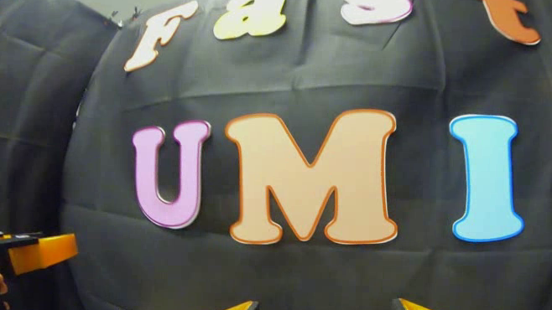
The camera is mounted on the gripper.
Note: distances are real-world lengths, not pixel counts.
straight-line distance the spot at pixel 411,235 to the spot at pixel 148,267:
0.659 meters.
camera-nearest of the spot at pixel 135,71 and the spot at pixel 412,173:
The spot at pixel 412,173.
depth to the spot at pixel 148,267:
0.637 meters.
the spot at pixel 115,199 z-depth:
0.737 meters.
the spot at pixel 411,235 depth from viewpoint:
0.444 meters.
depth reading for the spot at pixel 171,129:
0.704 meters.
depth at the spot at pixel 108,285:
0.678 meters.
